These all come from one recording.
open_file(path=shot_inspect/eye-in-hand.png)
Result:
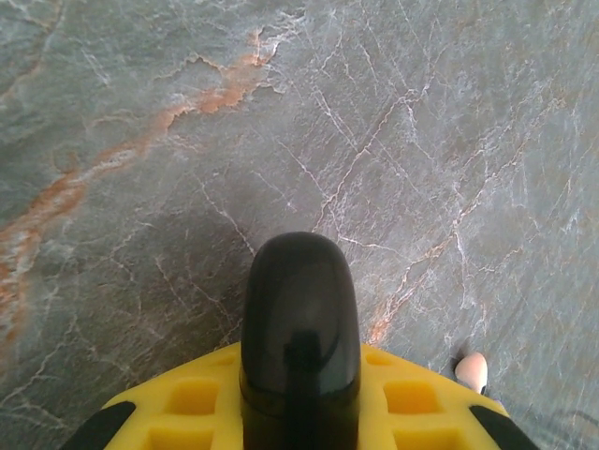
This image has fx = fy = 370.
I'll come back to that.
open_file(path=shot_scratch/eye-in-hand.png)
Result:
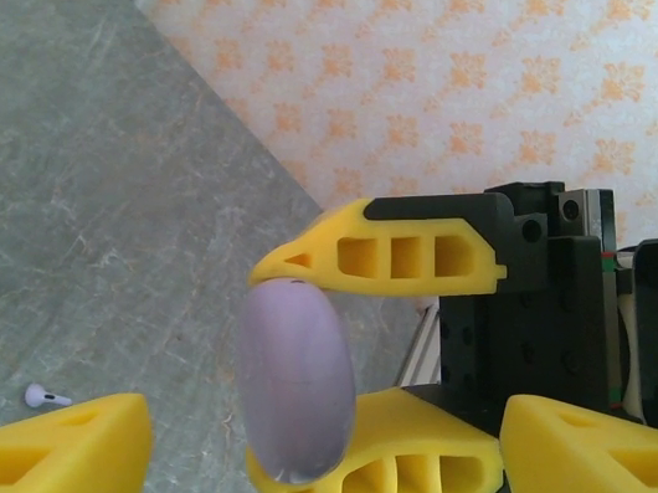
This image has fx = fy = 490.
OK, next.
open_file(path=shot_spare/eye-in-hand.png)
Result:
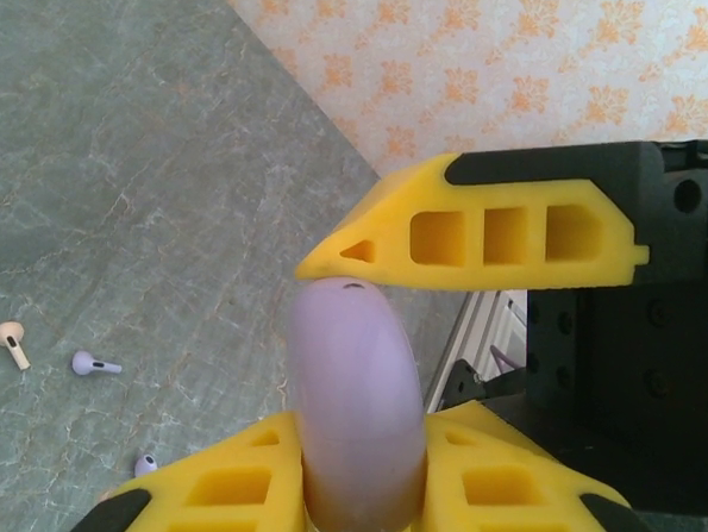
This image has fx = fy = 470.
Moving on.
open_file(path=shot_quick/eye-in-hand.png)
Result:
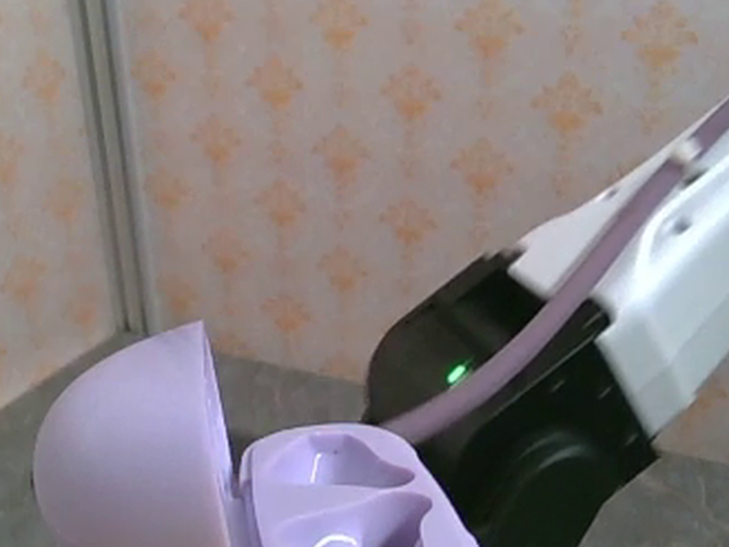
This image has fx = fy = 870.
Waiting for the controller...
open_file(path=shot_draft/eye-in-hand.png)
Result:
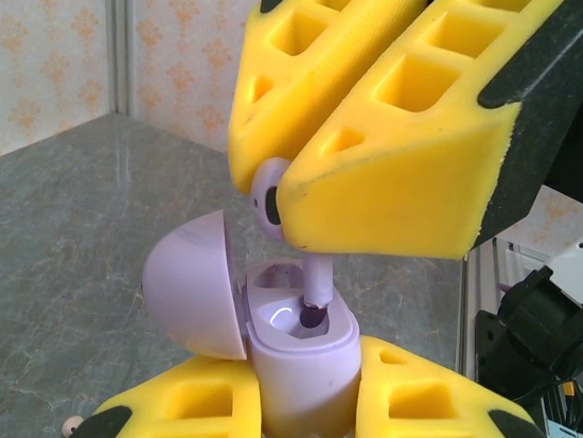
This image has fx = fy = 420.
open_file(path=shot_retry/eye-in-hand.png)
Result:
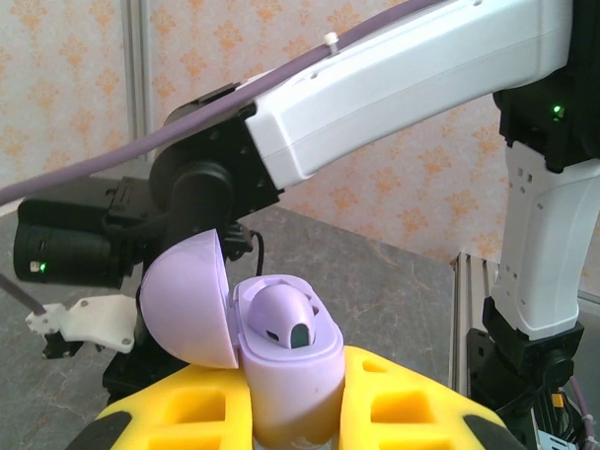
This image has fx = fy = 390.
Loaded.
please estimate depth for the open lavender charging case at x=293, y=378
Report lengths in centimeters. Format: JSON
{"estimate_cm": 6.7}
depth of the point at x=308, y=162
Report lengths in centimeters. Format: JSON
{"estimate_cm": 21.8}
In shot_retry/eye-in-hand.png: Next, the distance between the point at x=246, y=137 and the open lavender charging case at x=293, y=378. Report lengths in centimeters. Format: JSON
{"estimate_cm": 15.5}
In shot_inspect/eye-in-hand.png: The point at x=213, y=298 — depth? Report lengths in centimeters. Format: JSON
{"estimate_cm": 9.5}
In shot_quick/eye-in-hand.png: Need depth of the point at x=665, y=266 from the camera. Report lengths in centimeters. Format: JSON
{"estimate_cm": 25.0}
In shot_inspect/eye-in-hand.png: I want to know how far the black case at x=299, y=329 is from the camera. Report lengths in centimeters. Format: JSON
{"estimate_cm": 5.7}
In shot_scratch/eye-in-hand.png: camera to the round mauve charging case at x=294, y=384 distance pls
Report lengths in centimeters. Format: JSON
{"estimate_cm": 10.1}
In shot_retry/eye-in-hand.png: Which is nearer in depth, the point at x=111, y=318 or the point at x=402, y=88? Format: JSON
{"estimate": "point at x=402, y=88"}
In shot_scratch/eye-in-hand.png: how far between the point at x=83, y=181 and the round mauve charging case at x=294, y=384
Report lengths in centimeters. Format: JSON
{"estimate_cm": 47.3}
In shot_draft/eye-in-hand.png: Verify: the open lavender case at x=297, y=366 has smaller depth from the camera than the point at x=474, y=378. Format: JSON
{"estimate": true}
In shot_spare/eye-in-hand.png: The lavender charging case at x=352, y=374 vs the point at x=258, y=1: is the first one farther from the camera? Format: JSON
{"estimate": false}
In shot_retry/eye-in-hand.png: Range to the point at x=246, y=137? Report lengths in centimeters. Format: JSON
{"estimate_cm": 20.1}
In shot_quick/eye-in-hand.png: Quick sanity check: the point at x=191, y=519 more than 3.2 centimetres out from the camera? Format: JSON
{"estimate": true}
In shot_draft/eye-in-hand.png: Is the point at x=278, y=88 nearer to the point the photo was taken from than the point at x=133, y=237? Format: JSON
{"estimate": true}
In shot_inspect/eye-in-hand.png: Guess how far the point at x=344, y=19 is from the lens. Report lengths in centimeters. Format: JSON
{"estimate_cm": 11.0}
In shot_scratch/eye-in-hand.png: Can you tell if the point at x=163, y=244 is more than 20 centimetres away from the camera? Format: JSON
{"estimate": true}
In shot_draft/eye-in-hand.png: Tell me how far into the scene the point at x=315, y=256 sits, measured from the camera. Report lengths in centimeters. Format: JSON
{"estimate_cm": 7.8}
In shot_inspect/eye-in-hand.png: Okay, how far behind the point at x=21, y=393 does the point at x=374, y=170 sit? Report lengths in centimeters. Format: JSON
{"estimate_cm": 5.4}
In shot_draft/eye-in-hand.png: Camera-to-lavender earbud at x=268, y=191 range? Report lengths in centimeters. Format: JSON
{"estimate_cm": 7.2}
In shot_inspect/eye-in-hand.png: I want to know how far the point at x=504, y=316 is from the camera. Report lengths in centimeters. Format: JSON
{"estimate_cm": 20.7}
